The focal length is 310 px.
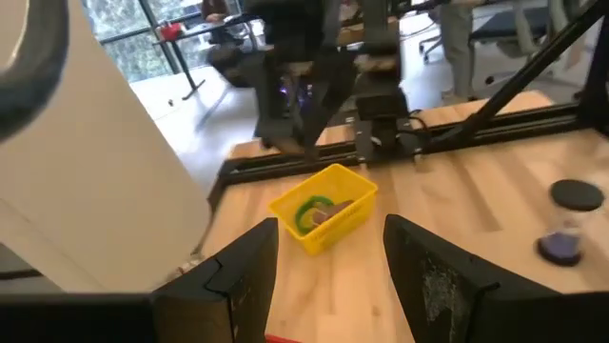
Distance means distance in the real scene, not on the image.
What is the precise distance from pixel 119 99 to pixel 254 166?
0.477m

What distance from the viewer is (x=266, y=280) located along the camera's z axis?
3.38 inches

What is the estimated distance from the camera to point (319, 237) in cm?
45.9

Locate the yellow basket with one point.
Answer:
(324,206)

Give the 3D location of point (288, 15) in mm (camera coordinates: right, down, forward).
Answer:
(-15, -131, 253)

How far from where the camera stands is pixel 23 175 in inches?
7.82

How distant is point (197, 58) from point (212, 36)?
1.500ft

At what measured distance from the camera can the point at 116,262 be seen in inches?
9.88

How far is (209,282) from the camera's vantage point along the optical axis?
0.061m

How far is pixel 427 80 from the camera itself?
9.231ft

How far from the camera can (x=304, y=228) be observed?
520mm

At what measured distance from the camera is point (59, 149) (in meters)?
0.206

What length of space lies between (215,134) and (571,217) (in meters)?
3.003

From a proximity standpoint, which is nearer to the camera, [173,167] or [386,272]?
[173,167]

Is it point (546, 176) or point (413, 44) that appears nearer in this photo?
point (546, 176)

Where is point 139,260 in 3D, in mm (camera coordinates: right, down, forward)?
(-142, 73, 260)

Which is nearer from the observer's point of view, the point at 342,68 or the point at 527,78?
the point at 342,68

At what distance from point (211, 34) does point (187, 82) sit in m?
0.776
